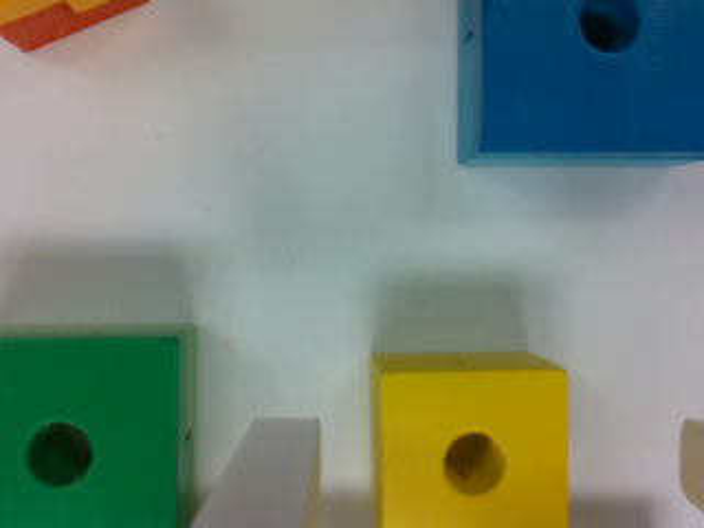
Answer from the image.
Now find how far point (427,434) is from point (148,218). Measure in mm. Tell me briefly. Roughly 100 mm.
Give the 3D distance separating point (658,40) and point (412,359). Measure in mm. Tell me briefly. approx 107 mm
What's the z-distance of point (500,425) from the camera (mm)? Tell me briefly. Somewhere near 174 mm.
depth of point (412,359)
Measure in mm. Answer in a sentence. It's about 193 mm away.
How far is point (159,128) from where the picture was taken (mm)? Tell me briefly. Around 196 mm.
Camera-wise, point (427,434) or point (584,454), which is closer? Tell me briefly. Point (427,434), I think.
